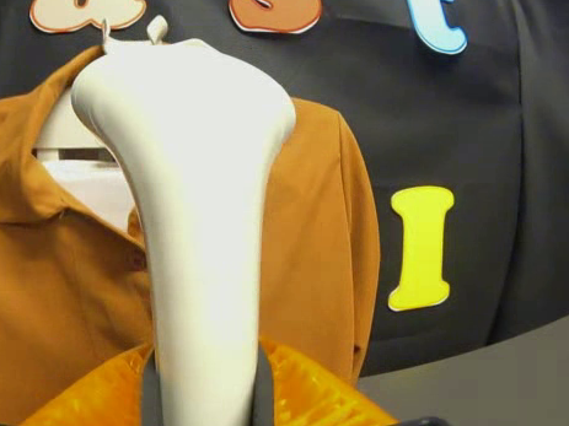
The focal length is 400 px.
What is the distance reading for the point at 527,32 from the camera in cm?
90.6

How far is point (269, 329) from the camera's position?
12.30 inches

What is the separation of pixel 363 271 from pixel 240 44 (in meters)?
0.563

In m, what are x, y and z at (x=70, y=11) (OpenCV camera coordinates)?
(-0.381, -0.423, 0.574)

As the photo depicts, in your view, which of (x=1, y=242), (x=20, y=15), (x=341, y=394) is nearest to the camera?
(x=341, y=394)

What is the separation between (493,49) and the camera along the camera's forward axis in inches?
34.47

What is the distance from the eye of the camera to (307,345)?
0.320 m

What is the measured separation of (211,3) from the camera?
667 millimetres

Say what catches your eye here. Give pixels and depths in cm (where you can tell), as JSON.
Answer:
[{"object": "grey table", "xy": [522, 399]}, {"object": "cream-white garment steamer", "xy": [193, 203], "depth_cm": 11.5}, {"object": "brown-orange shirt", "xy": [6, 276], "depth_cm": 26.0}]

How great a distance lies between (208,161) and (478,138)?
3.055ft

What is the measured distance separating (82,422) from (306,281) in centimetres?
25.2

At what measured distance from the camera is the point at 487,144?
0.895 metres

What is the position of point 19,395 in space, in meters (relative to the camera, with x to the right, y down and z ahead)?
(-0.214, 0.193, 0.258)

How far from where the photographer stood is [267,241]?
0.313 metres

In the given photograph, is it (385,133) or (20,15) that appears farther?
(385,133)

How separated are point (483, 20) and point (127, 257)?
107.5cm

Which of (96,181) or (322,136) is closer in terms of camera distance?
(96,181)

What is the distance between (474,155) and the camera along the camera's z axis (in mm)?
883
